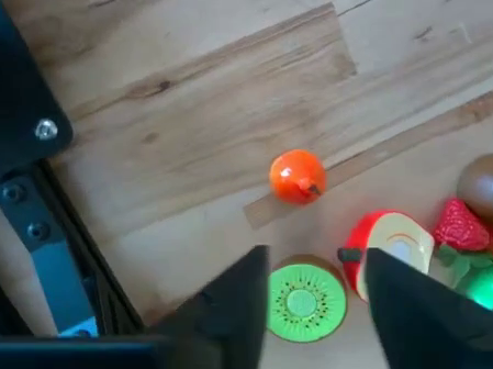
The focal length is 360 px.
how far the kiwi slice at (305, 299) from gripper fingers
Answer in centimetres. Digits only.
9.3
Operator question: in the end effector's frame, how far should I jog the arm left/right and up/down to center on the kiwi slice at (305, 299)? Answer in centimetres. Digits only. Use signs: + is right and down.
(0.2, 6.3)
